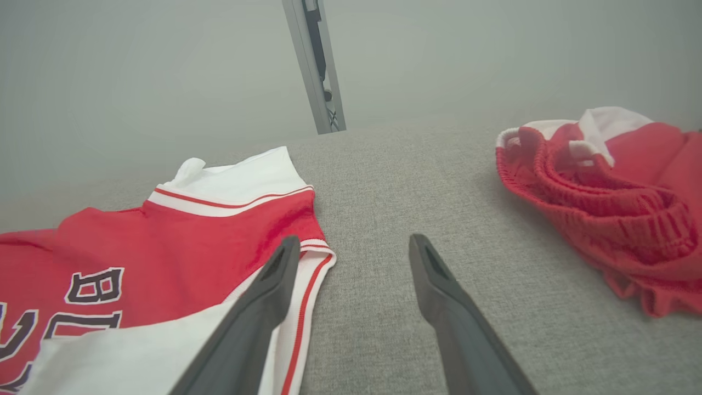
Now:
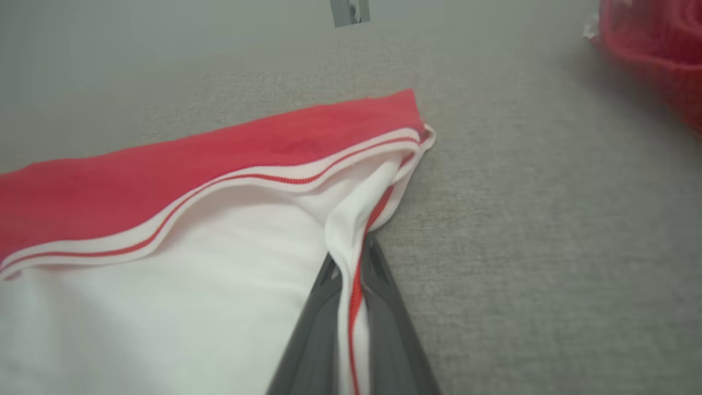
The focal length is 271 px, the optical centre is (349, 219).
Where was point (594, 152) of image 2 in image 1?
[496, 261]
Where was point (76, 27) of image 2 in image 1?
[81, 120]
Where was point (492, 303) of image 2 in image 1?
[427, 381]
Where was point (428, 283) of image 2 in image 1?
[384, 368]
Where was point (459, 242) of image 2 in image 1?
[405, 335]
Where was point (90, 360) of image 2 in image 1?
out of view
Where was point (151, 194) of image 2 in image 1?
[174, 301]
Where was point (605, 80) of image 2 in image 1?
[507, 201]
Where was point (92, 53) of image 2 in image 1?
[93, 142]
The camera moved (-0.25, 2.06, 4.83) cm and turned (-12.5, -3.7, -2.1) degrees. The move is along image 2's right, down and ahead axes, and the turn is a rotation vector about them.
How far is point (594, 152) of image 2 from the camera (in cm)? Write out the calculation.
Match in image 1: (496, 261)
Lens distortion: too large to triangulate
Depth by eye ~ 10.4 cm
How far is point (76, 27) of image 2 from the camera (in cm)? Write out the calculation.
Match in image 1: (81, 120)
Lens distortion: too large to triangulate
Depth by eye ~ 52.9 cm
